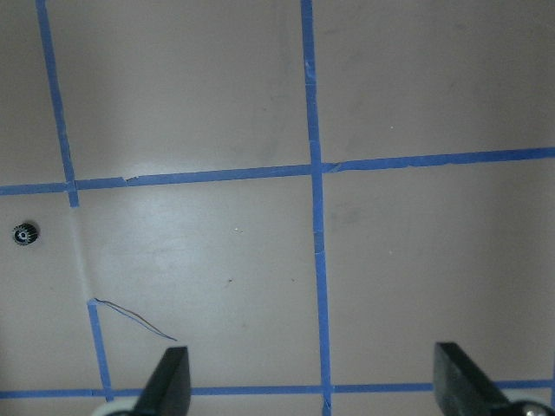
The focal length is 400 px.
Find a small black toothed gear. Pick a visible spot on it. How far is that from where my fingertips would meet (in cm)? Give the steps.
Where the fingertips would meet: at (309, 355), depth: about 16.0 cm
Small black toothed gear: at (26, 233), depth: about 41.0 cm
Ahead = object depth - fingertip depth = 41.0 - 16.0 = 25.0 cm
Right of the fingertips: about -27.4 cm
Down from the fingertips: about -3.1 cm
Total distance = sqrt(ahead^2 + right^2 + down^2) = sqrt(25.0^2 + (-27.4)^2 + (-3.1)^2) = 37.2 cm
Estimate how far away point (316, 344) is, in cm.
42.4
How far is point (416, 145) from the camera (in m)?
0.37
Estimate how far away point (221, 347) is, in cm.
43.3
